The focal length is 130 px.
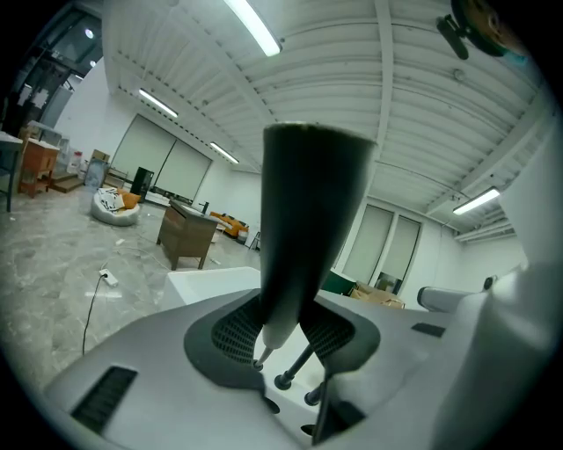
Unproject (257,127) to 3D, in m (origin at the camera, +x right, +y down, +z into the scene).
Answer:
(-0.544, -2.268, 2.633)

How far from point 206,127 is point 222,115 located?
627mm

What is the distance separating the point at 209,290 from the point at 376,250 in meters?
3.932

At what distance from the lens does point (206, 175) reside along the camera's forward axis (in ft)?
16.524

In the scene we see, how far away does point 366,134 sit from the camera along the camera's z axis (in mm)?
1684

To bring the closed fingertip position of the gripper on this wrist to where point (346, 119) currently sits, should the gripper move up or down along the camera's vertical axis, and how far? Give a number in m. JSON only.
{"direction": "up", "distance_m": 1.698}

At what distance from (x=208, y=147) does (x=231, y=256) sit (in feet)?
14.923

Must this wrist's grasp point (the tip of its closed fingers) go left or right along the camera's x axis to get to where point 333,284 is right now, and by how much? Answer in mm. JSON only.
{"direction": "right", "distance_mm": 1202}

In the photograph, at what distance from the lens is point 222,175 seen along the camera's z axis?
5381mm

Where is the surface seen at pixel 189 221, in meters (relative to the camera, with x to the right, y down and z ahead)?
(-1.065, -0.040, 1.377)

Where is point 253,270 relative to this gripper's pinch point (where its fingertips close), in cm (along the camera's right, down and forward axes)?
(-25.2, 35.0, 103.6)

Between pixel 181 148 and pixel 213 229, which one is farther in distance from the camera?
pixel 181 148

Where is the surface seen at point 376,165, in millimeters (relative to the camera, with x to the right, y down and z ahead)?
(1820, -1147, 2111)

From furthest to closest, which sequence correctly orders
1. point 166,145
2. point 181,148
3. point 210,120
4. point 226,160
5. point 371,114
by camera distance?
point 226,160, point 181,148, point 166,145, point 210,120, point 371,114

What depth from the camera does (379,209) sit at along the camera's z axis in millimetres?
3276

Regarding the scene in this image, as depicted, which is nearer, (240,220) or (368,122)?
(368,122)

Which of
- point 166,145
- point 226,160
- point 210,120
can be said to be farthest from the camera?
point 226,160

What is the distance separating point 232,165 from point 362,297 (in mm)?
6445

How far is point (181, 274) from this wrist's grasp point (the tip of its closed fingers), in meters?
0.756

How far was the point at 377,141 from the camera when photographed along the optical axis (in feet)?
5.292

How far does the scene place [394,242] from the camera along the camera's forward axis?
116.12 inches

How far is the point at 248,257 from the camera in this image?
3.295m

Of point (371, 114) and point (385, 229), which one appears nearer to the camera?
point (371, 114)

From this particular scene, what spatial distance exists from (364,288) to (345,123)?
10.306 ft

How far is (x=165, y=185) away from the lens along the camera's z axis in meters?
3.995

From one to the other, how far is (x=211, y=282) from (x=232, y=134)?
158.63 inches

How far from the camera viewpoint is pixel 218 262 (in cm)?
221.2
